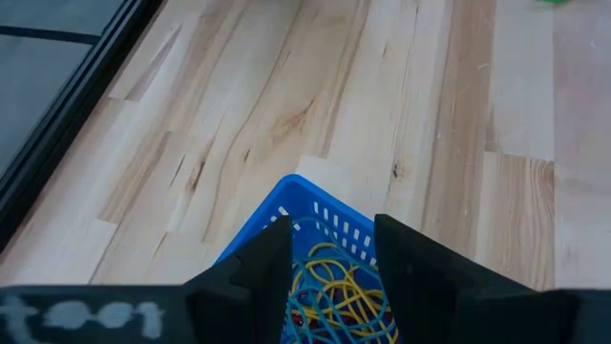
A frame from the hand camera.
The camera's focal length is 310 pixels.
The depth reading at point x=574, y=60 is 239 millimeters.
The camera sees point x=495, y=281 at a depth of 62 millimeters.
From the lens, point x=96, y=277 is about 234 millimeters away.
